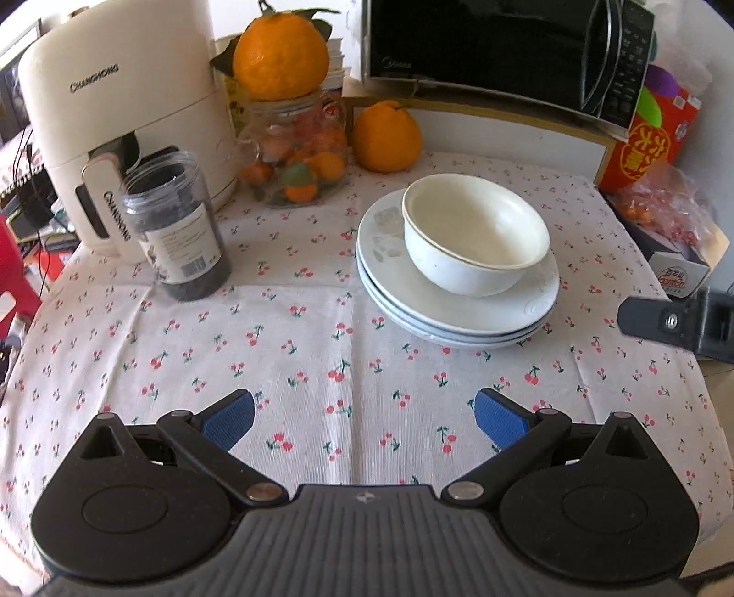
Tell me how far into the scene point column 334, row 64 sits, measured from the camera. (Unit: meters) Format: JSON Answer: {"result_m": 0.359}
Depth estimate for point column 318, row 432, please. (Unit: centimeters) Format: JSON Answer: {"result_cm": 21.3}
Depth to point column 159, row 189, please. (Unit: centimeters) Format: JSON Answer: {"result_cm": 20.2}
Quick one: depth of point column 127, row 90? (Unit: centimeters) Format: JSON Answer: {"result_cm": 20.3}
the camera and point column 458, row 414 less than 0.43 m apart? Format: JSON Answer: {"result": true}
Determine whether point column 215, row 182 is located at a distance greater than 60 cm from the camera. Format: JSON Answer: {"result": false}
